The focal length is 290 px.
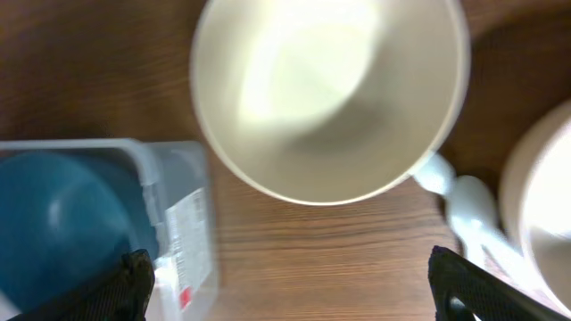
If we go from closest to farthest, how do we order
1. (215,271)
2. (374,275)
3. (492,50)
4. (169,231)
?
(169,231)
(492,50)
(374,275)
(215,271)

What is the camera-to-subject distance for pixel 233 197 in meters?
0.280

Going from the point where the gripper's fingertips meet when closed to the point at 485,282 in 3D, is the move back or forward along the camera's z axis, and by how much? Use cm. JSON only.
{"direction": "back", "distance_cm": 2.5}

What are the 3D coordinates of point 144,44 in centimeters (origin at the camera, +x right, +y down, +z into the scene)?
(-13.2, -11.0, 27.4)

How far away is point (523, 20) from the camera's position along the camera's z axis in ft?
0.683

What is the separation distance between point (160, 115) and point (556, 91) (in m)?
0.329

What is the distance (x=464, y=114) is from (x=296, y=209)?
6.28 inches

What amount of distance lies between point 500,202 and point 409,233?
72 mm

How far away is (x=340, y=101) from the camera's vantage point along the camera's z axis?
0.245 metres

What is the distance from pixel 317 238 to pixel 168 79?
20.6cm

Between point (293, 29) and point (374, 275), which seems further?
point (374, 275)

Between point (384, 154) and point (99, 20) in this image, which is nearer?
point (384, 154)

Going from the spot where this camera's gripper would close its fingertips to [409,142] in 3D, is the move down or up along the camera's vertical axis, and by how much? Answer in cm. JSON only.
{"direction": "up", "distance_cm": 4.7}

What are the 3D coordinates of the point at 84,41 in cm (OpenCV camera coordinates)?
(-19.9, -11.8, 28.7)

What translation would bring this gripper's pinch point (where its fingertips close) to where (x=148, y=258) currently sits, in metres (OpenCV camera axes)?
(-0.044, -0.002, 0.000)

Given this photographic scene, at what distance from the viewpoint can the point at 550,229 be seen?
0.226 metres

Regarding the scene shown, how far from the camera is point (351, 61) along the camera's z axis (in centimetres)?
23.7

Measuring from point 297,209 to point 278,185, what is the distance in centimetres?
6.3

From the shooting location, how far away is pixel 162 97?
0.279 meters

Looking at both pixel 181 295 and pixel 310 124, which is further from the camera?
pixel 310 124

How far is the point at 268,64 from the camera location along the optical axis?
9.85 inches

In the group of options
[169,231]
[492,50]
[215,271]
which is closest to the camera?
[169,231]

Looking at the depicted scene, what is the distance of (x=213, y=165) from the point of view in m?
0.279

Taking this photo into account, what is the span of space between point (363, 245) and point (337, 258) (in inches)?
1.06

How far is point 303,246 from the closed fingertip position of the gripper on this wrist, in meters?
0.185

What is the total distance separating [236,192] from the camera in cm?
27.9

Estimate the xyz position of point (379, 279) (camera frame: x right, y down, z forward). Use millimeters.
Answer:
(88, 109, 262)
